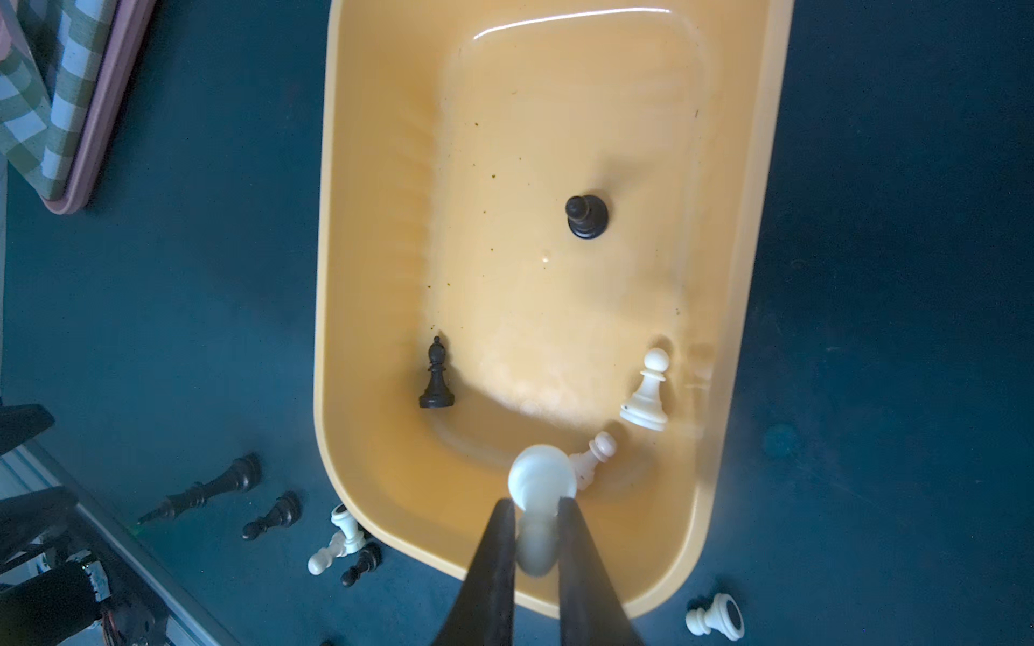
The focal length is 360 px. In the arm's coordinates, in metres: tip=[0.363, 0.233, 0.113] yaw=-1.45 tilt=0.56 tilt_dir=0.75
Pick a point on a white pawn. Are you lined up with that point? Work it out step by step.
White pawn: at (644, 411)
Spot straight below the gripper: (591, 419)
Offset right in the picture ≈ 0.027 m
Offset up in the picture ≈ 0.011 m
Picture right, in the arm's axes = (cos(yaw), sin(yaw)) = (cos(-1.45), sin(-1.45)) = (0.121, -0.993)
Picture up, in the arm's axes = (-sin(yaw), cos(yaw)) = (0.993, 0.121)
Move = offset right · picture right + offset up · picture up = 0.027 · (0.121, -0.993) + 0.011 · (0.993, 0.121) = (0.014, -0.025) m
Goal = tip + move = (0.363, 0.233) + (0.014, -0.025) = (0.377, 0.208) m
Distance to move = √(0.014² + (-0.025)²) = 0.029 m
Lined up (within 0.02 m)? 0.029 ≥ 0.02, so no
